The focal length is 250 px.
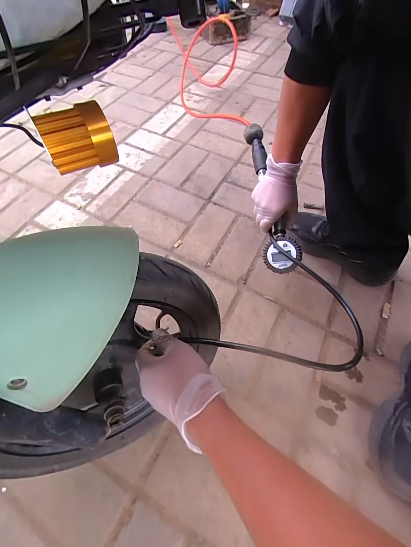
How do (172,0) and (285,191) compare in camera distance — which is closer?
(172,0)

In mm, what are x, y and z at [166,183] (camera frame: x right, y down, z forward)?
(-116, -279, 739)

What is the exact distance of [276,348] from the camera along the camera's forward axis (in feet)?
1.780

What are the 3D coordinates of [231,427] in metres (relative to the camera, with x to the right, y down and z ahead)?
(0.022, 0.129, 0.236)

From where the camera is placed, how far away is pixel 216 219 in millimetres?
686

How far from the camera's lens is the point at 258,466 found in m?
0.209

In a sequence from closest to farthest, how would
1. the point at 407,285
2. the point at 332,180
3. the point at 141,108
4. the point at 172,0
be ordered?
1. the point at 172,0
2. the point at 332,180
3. the point at 407,285
4. the point at 141,108

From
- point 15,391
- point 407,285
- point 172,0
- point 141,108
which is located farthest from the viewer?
point 141,108

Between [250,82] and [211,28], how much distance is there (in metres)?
0.356

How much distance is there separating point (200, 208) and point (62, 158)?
518 mm

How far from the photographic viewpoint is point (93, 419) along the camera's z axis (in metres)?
0.315

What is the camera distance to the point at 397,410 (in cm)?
45.0

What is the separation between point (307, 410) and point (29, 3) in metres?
0.597

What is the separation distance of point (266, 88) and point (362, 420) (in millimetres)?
1143

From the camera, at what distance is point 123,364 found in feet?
1.189

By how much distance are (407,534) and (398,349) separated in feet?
0.907

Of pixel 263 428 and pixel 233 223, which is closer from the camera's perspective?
pixel 263 428

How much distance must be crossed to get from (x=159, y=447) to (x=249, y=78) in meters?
1.281

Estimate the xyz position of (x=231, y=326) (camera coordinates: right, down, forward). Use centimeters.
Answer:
(5.7, 10.5, 55.7)

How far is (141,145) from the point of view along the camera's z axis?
0.808 metres

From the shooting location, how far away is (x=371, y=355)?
532mm

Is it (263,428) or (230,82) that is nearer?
(263,428)

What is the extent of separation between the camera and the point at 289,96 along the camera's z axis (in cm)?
35.7
